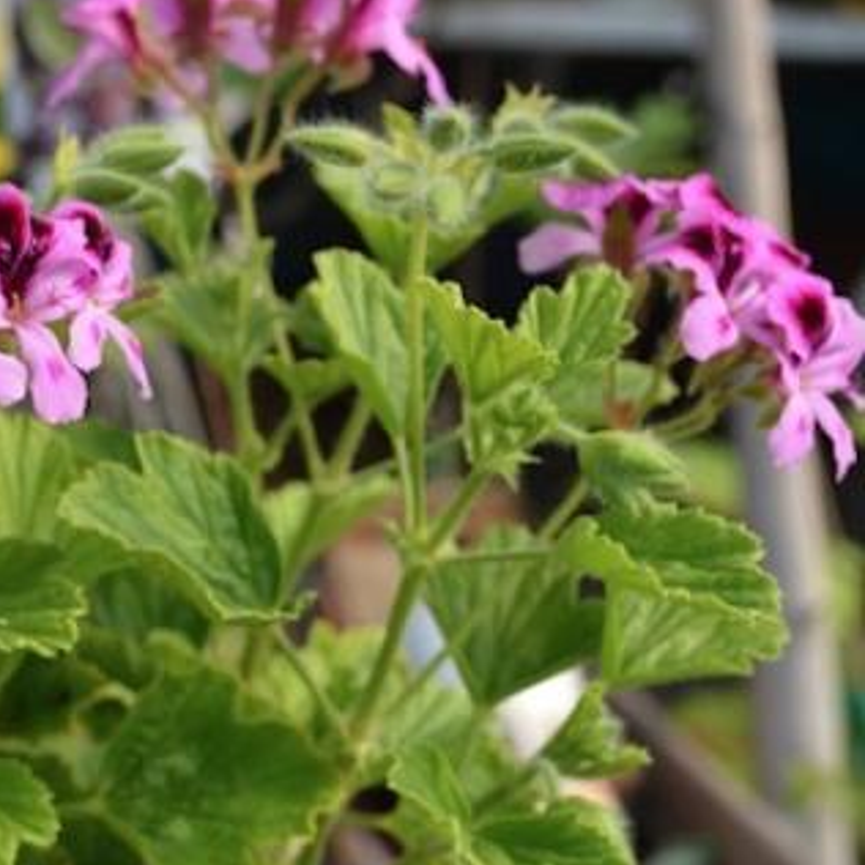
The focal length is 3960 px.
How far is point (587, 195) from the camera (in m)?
1.095
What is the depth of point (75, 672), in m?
1.070
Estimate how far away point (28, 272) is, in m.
0.974
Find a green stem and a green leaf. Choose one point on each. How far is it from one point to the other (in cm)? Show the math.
Green stem: at (417, 379), depth ≈ 102.4 cm
Green leaf: at (515, 833), depth ≈ 100.9 cm
Offset across the image ≈ 11.9 cm
Depth offset = 102.4 − 100.9 = 1.5 cm
Straight-line distance = √(offset across the image² + depth offset²) = √(11.9² + 1.5²) = 12.0 cm
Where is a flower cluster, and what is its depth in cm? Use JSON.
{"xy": [250, 6], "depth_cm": 115.9}
